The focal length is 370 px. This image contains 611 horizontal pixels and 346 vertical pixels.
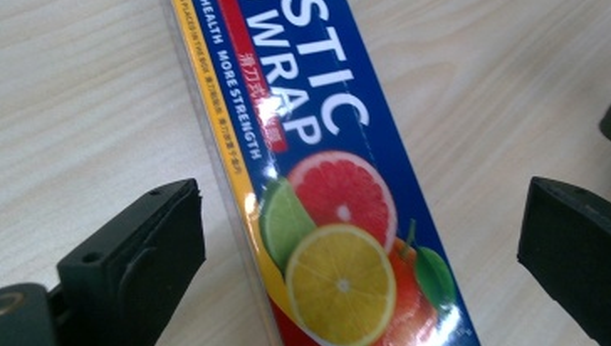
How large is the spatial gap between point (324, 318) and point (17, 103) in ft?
0.434

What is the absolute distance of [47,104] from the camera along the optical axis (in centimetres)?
13.8

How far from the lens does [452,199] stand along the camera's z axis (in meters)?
0.166

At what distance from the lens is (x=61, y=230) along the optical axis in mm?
131

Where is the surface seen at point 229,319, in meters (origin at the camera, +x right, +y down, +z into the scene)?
(-0.028, 0.054, 0.136)

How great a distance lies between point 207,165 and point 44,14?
0.277 ft

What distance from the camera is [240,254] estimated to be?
142 mm

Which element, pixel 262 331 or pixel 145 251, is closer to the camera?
pixel 145 251

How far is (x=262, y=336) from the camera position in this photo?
0.138 meters

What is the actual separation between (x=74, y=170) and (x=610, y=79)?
0.914ft

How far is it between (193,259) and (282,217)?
0.111ft

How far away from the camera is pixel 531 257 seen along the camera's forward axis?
0.292 ft

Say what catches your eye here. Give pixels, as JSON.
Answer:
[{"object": "box", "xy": [339, 214]}]

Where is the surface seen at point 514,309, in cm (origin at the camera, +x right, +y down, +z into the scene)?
(9.6, 6.3, 16.2)

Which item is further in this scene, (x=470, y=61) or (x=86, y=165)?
(x=470, y=61)

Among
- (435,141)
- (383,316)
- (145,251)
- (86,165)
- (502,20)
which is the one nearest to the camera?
(145,251)

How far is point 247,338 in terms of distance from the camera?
13.6 centimetres

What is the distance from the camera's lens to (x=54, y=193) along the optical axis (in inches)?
5.23
